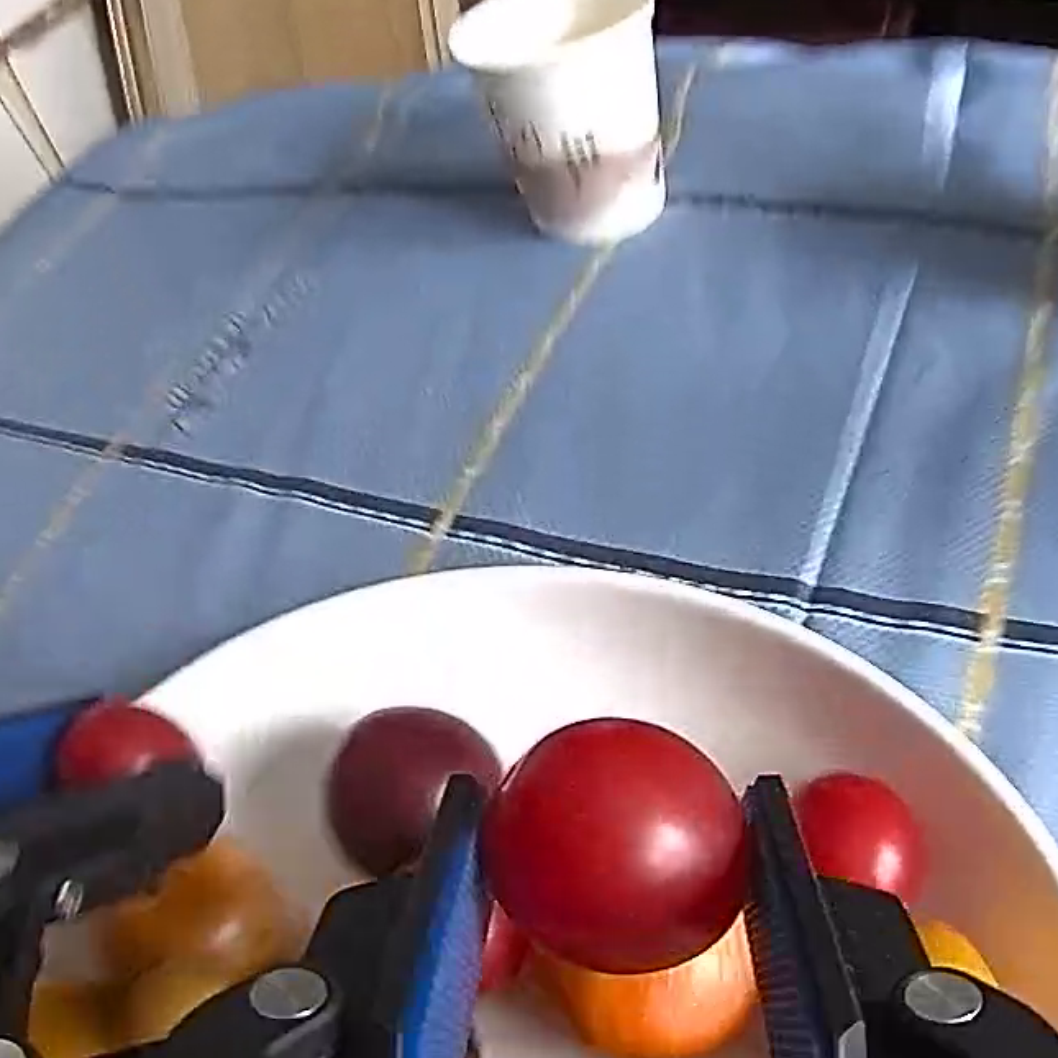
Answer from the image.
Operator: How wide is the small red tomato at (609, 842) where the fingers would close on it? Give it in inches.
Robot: 1.1 inches.
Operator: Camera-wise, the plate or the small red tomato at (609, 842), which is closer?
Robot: The small red tomato.
